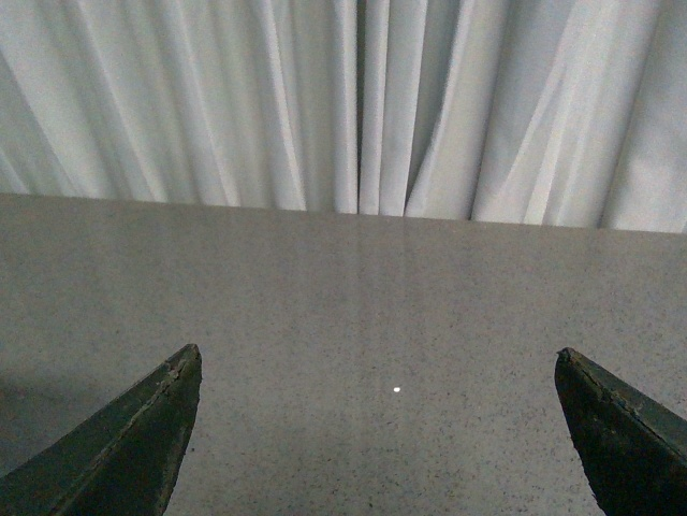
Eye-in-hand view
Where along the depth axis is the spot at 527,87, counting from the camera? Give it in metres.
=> 0.518
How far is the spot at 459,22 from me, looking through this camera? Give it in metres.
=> 0.497
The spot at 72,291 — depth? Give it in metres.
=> 0.538
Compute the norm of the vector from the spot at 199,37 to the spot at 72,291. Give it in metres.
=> 0.387
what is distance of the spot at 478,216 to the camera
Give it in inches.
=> 26.1
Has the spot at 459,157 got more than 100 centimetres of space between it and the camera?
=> No.
